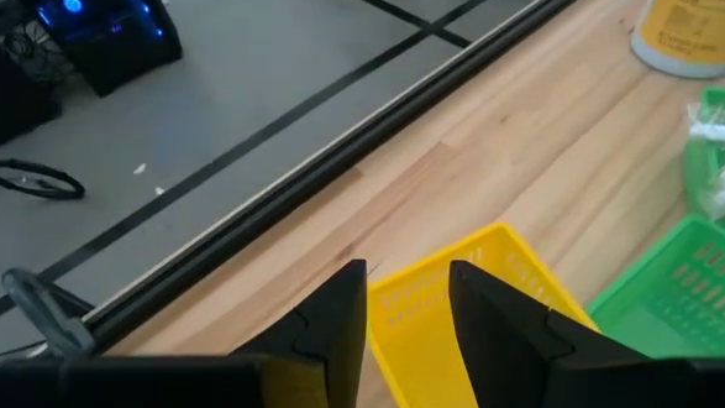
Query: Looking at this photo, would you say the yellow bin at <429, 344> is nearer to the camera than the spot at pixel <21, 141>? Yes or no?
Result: Yes.
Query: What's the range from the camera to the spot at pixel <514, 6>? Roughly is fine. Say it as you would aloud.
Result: Two hundred centimetres.
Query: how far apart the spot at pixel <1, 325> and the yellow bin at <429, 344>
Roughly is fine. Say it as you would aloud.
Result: One hundred sixty centimetres.
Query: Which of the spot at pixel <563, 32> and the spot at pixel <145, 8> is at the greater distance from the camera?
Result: The spot at pixel <145, 8>.
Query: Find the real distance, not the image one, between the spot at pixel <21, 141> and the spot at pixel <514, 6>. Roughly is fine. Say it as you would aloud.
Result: Two hundred forty centimetres.
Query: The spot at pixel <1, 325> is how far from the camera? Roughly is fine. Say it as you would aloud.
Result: One hundred twenty-nine centimetres.
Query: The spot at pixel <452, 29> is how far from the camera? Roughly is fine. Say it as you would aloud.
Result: One hundred ninety-five centimetres.
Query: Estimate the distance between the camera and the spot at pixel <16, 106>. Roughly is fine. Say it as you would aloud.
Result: One hundred seventy-seven centimetres.
